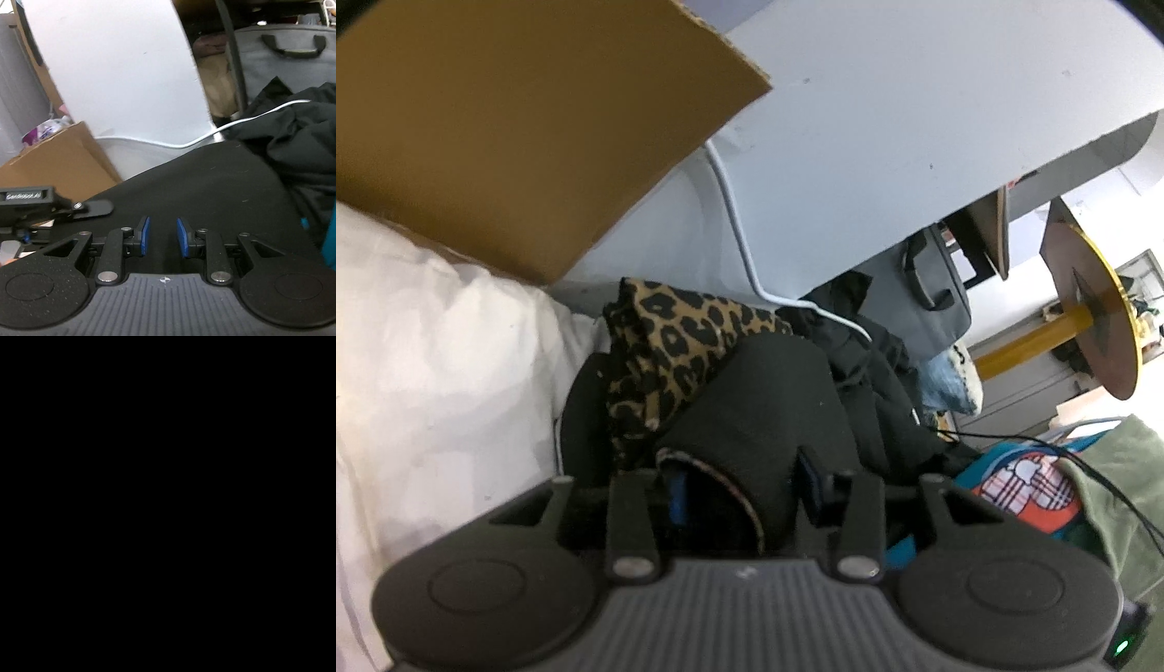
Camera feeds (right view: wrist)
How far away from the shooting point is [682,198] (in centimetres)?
23.3

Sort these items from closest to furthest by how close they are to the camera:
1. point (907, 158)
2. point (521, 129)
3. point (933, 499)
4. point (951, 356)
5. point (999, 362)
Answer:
point (933, 499) → point (521, 129) → point (907, 158) → point (951, 356) → point (999, 362)

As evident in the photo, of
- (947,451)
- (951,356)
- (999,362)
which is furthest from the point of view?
(999,362)

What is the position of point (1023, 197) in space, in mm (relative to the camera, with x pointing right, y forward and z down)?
(2189, 2240, -1302)

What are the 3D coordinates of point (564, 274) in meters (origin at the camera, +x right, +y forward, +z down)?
(-0.129, 0.243, -0.062)

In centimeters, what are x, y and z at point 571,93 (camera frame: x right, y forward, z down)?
(-7.8, 12.6, -12.0)

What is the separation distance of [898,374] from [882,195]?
405 millimetres

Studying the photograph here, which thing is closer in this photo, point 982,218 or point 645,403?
point 645,403

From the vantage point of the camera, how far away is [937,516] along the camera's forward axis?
7.0 cm

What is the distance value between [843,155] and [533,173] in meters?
0.188

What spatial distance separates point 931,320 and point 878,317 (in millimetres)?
112

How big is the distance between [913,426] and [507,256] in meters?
0.443

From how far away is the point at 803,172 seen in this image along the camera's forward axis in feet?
0.753

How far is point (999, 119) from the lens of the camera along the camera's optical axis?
0.188m

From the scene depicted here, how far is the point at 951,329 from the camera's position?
64.2 cm

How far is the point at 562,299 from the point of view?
10.19 inches

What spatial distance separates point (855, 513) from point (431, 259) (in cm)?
22.9

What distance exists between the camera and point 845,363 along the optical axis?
403 millimetres

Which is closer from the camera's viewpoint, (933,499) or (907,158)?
(933,499)

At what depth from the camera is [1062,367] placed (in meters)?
1.787

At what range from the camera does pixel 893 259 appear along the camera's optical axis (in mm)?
544

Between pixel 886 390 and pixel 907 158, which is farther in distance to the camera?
pixel 886 390

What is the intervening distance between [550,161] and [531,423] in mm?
139
